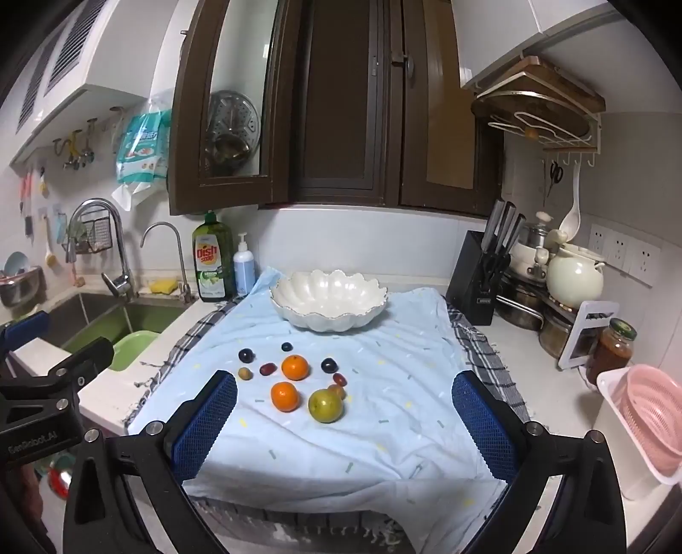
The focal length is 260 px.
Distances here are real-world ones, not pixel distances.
direct distance the spot at pixel <226, 287>–the spot at pixel <152, 293>:
13.2in
3D dist the spot at pixel <264, 512> to the spot at pixel <179, 143>:
25.3in
estimated 3D distance, the spot at pixel <387, 188> to the spot at pixel <200, 124>:
21.7in
distance from camera to the spot at pixel <140, 315>:
28.0in
depth to the spot at pixel <387, 188>:
29.2in
camera-to-spot at pixel <264, 512> distance:
8.1in
range to the spot at pixel <152, 293>:
28.8in
the spot at pixel <226, 287> z distance from camera:
27.0in
